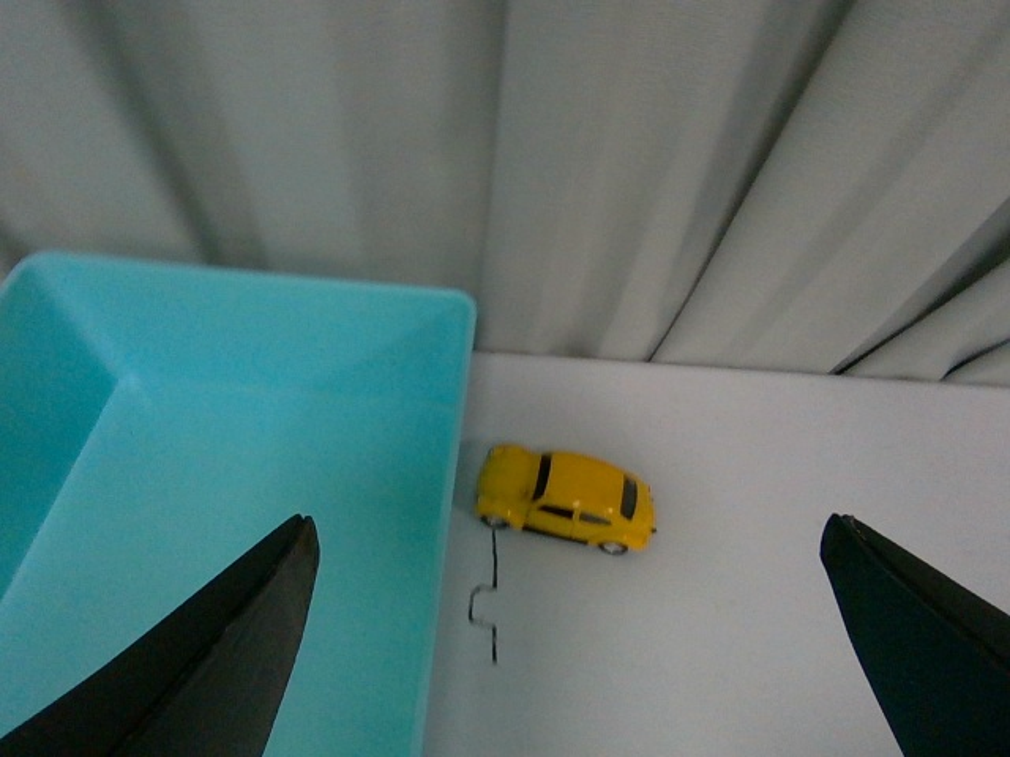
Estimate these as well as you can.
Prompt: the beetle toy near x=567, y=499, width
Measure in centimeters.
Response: About 5.1 centimeters

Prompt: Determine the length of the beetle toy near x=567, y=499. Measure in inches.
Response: About 4.1 inches

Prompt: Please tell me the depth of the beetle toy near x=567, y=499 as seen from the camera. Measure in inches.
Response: About 13.6 inches

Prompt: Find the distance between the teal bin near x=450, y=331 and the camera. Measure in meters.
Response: About 0.355 meters

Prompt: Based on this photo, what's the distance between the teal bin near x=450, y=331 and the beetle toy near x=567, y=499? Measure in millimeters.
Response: About 113 millimeters

